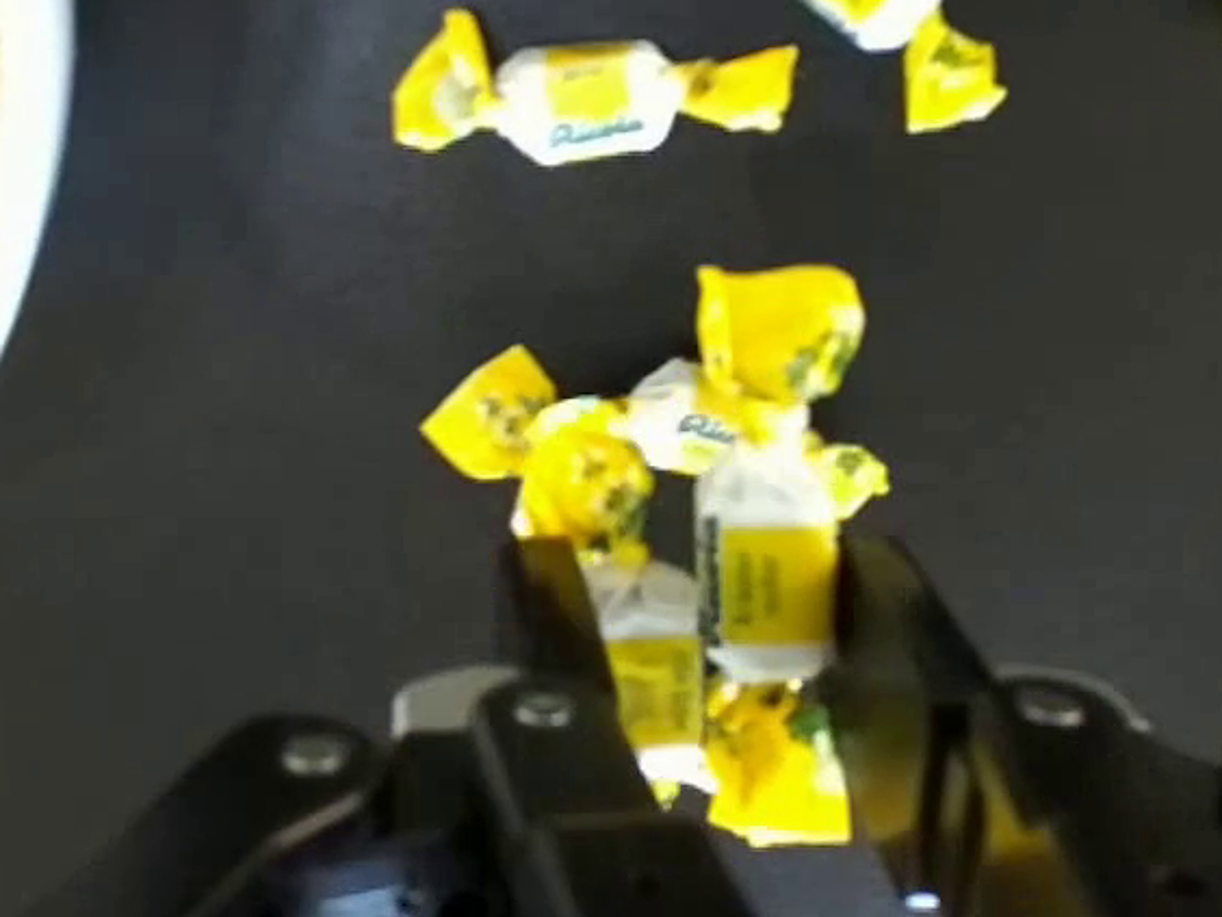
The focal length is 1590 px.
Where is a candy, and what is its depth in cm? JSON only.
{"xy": [579, 102], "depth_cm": 22.6}
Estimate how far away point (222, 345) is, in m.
0.265
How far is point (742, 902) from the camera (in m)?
0.096
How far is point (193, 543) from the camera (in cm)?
28.2
